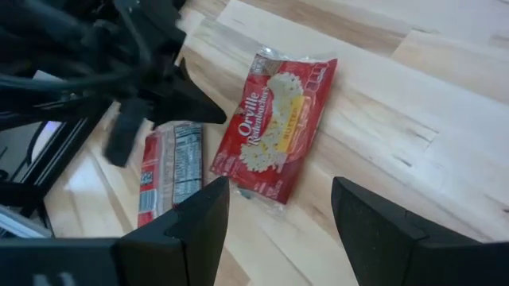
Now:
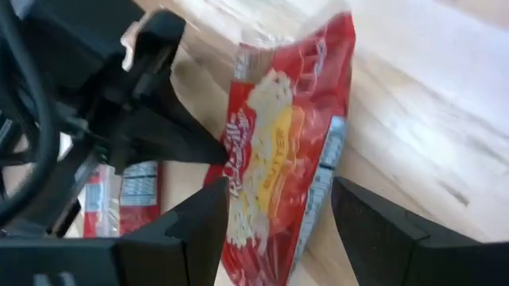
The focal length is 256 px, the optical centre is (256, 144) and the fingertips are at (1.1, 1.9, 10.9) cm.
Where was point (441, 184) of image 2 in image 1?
[394, 157]
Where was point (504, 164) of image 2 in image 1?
[428, 141]
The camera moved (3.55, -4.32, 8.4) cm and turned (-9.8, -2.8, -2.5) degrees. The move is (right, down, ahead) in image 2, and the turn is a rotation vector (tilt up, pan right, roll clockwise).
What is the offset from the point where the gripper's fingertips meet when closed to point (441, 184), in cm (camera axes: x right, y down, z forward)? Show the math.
Same point in image 1: (394, 157)
Lens distortion: small
Without the rotation = (394, 157) rotated by (9.8, 2.8, 2.5) degrees = (411, 119)
Parallax in y = 119 - 184 = -65 px
Pixels from centre = 119 - 144 = -25 px
Depth = (focal length * move down - pixels from centre * move ahead) / parallax = (256 * (-4.32) - (-25) * 8.4) / (-65) = (-1105.92 - (-210)) / (-65) = -895.92 / (-65) = 13.8 cm
Right of the camera = (x - centre x) * depth / focal length = (441 - 256) * 13.8 / 256 = 10.0 cm
Down from the camera = (y - centre y) * depth / focal length = (184 - 144) * 13.8 / 256 = 2.2 cm
From the fingertips = (right, down, depth) - fingertips = (10.0, 2.2, 13.8) - (1.1, 1.9, 10.9) = (8.9, 0.3, 2.9) cm
Between the fingers? no
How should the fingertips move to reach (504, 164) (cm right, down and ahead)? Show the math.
Same point in image 1: (428, 141)
Lens distortion: small
Without the rotation = (428, 141) rotated by (9.8, 2.8, 2.5) degrees = (450, 104)
Parallax in y = 104 - 164 = -60 px
Pixels from centre = 104 - 144 = -40 px
Depth = (focal length * move down - pixels from centre * move ahead) / parallax = (256 * (-4.32) - (-40) * 8.4) / (-60) = (-1105.92 - (-336)) / (-60) = -769.92 / (-60) = 12.8 cm
Right of the camera = (x - centre x) * depth / focal length = (504 - 256) * 12.8 / 256 = 12.4 cm
Down from the camera = (y - centre y) * depth / focal length = (164 - 144) * 12.8 / 256 = 1.0 cm
From the fingertips = (right, down, depth) - fingertips = (12.4, 1.0, 12.8) - (1.1, 1.9, 10.9) = (11.3, -0.9, 1.9) cm
Between the fingers? no
